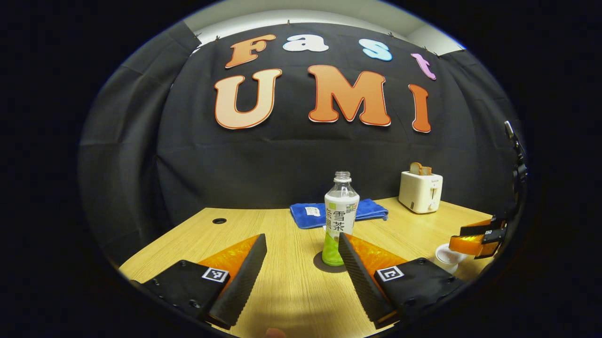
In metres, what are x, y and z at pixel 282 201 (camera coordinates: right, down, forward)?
(-0.084, 0.148, 0.642)

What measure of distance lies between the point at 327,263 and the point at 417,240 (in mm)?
292

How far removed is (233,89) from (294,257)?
0.78 m

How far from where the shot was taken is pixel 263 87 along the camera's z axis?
55.5 cm

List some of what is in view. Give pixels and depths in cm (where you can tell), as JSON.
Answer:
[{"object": "dark round coaster", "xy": [321, 265], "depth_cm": 28.6}, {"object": "uncapped water bottle", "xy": [341, 213]}, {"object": "cream toaster", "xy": [420, 190], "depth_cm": 45.8}, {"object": "teacup", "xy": [446, 257]}]

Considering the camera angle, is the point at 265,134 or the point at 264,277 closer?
the point at 264,277

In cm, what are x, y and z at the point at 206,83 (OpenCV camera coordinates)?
(-49.0, -51.8, 52.5)

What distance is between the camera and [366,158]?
62.3 cm

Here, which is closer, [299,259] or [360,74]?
[299,259]

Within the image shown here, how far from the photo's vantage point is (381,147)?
605 mm

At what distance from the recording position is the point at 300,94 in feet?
1.87

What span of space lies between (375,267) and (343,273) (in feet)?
0.83

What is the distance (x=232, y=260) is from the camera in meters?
0.09

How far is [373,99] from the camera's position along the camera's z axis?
0.57m

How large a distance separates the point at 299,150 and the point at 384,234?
476mm

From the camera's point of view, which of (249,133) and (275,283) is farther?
(249,133)

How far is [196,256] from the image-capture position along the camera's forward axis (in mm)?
276

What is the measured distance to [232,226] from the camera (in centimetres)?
48.1
